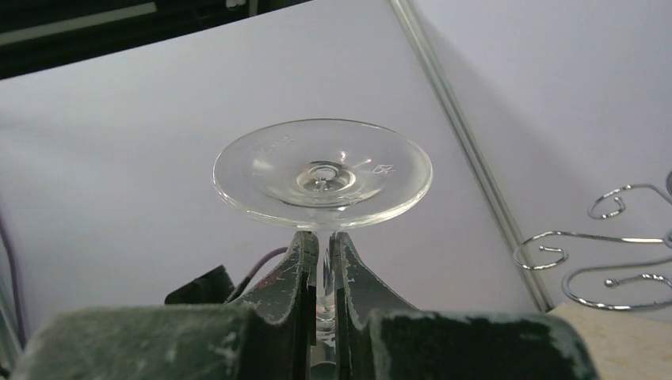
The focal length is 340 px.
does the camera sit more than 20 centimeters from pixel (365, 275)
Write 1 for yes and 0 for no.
0
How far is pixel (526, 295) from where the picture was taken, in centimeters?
roughly 86 centimeters
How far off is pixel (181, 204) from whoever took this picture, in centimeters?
roughly 71 centimeters
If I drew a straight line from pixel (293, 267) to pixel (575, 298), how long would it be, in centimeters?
roughly 90 centimeters
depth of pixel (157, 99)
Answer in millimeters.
roughly 726 millimeters
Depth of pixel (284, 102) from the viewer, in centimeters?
roughly 79 centimeters
